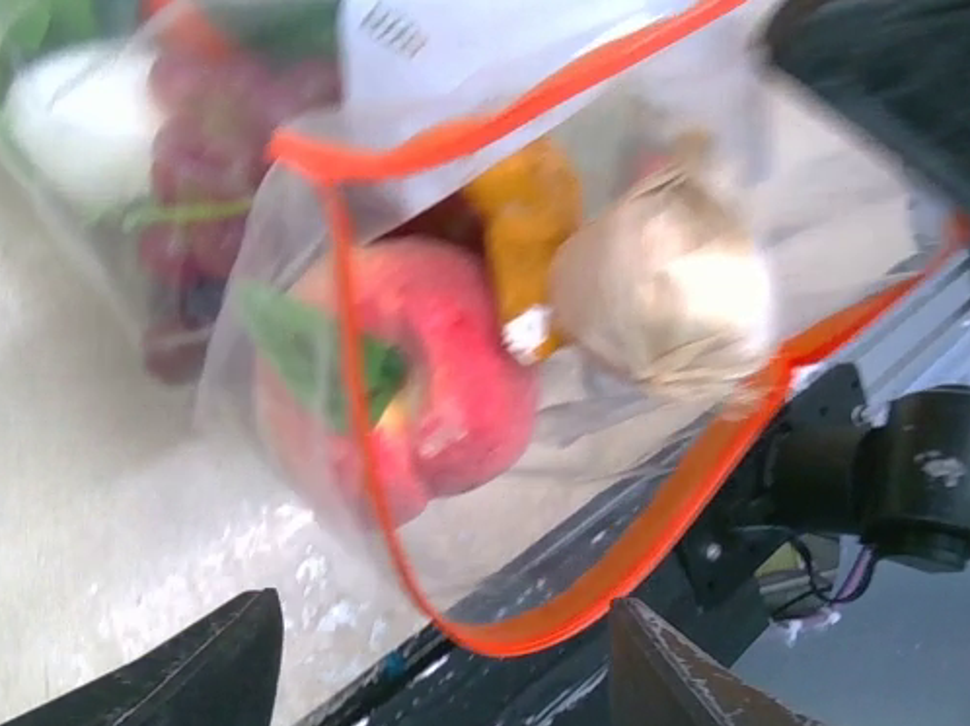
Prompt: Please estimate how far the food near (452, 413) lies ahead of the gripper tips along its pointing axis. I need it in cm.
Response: Approximately 5.9 centimetres.

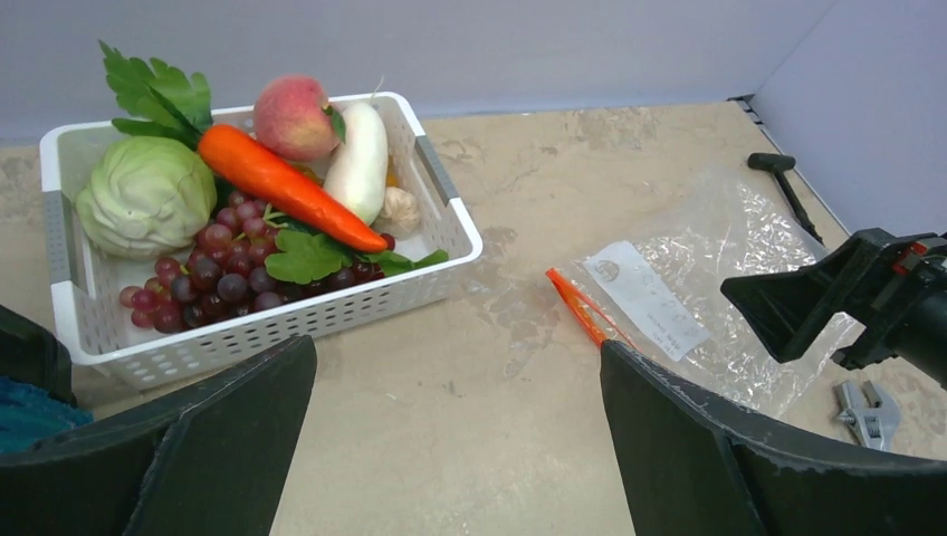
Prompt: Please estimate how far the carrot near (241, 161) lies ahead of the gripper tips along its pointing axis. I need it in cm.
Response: Approximately 24.5 centimetres.

